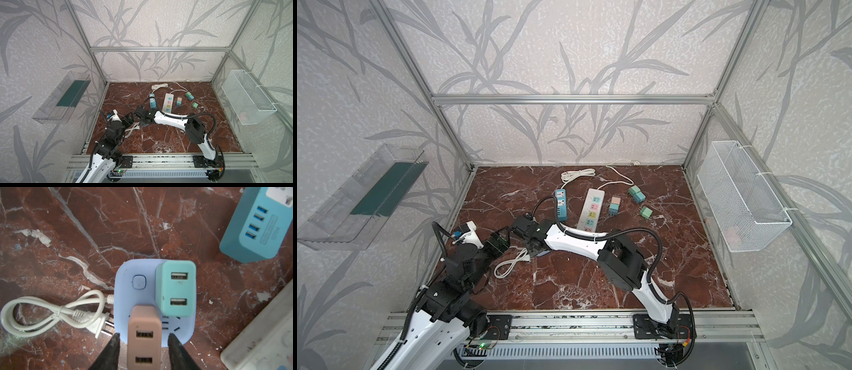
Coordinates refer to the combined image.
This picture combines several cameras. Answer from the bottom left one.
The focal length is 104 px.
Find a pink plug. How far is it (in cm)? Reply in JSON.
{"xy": [144, 330], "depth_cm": 7.6}
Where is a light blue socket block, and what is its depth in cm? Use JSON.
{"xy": [123, 307], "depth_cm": 12.2}
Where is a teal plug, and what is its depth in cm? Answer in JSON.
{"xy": [175, 288], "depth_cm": 7.7}
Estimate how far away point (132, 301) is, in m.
0.12
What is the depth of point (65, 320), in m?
0.14
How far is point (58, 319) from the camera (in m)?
0.15
